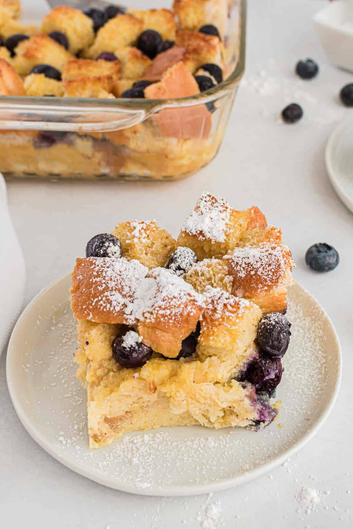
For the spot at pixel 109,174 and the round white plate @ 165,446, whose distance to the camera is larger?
the spot at pixel 109,174
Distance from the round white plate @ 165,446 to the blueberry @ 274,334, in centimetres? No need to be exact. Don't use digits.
seven centimetres
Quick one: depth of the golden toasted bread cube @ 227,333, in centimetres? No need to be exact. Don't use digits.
forty centimetres
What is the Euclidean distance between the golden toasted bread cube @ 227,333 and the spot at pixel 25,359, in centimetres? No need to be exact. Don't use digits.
eleven centimetres
